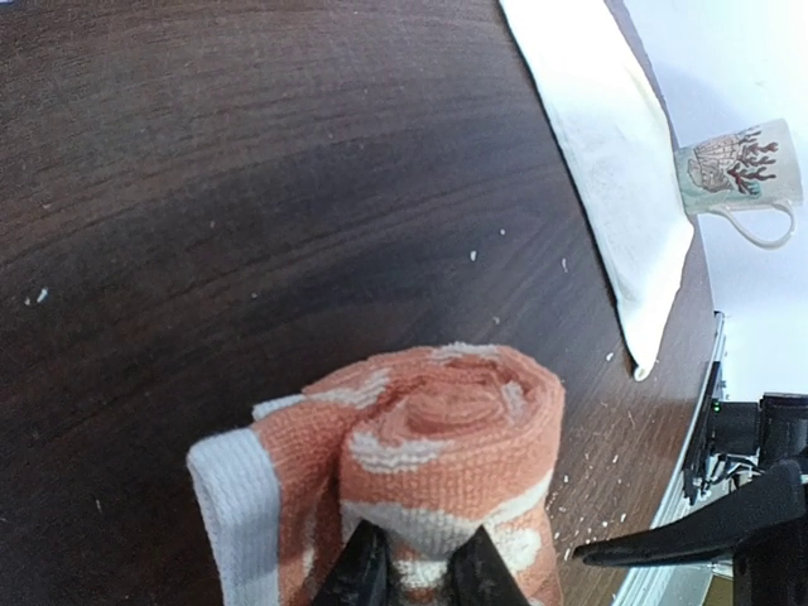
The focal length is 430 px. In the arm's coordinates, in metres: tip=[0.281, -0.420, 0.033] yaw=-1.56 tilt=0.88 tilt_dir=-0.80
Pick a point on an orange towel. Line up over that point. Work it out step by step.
Orange towel: at (424, 442)
Spot straight below the gripper: (361, 510)
Error right in the image: about -0.015 m, ignoring height (the point only appears right of the landing spot because of the viewpoint)
Error up in the image: about 0.028 m
Image right, in the arm's axes = (cos(yaw), sin(yaw)) = (cos(-1.56), sin(-1.56)) = (0.011, -1.000)
Image up, in the arm's axes = (-sin(yaw), cos(yaw)) = (1.000, 0.011)
Move = error right * image right + error up * image up = -0.015 * (0.011, -1.000) + 0.028 * (1.000, 0.011) = (0.028, 0.015) m
New position = tip + move = (0.281, -0.420) + (0.028, 0.015) = (0.309, -0.405) m
Distance to move = sqrt(0.028^2 + 0.015^2) = 0.032 m
Already lined up (within 0.02 m)? 0.032 >= 0.02, so no
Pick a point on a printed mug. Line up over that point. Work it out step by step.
Printed mug: at (748, 169)
Spot straight below the gripper: (361, 510)
Error right in the image: about 0.365 m
Error up in the image: about 0.224 m
Image right, in the arm's axes = (cos(yaw), sin(yaw)) = (cos(-1.56), sin(-1.56)) = (0.011, -1.000)
Image up, in the arm's axes = (-sin(yaw), cos(yaw)) = (1.000, 0.011)
Move = error right * image right + error up * image up = 0.365 * (0.011, -1.000) + 0.224 * (1.000, 0.011) = (0.228, -0.363) m
New position = tip + move = (0.281, -0.420) + (0.228, -0.363) = (0.509, -0.783) m
Distance to move = sqrt(0.228^2 + (-0.363)^2) = 0.429 m
Already lined up (within 0.02 m)? 0.429 >= 0.02, so no
